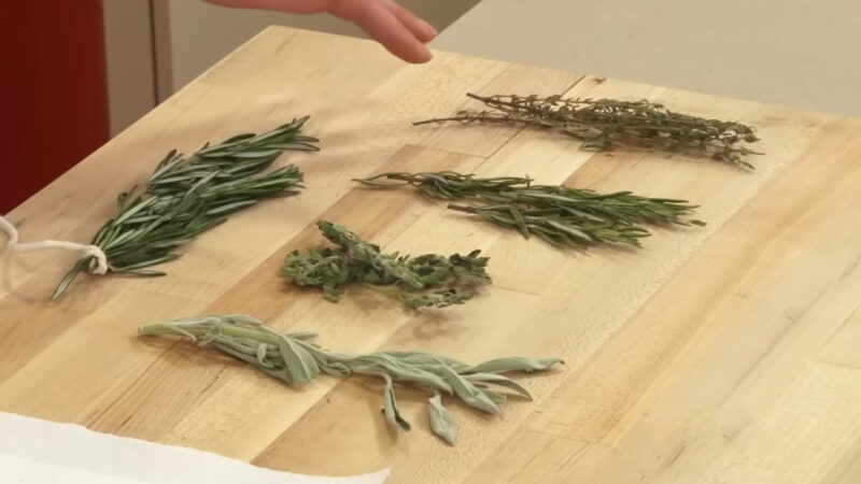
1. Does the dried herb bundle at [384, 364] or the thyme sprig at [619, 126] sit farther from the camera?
the thyme sprig
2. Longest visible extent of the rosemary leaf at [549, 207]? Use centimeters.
17 cm
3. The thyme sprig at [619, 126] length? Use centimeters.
18 cm
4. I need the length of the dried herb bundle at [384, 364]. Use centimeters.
17 cm
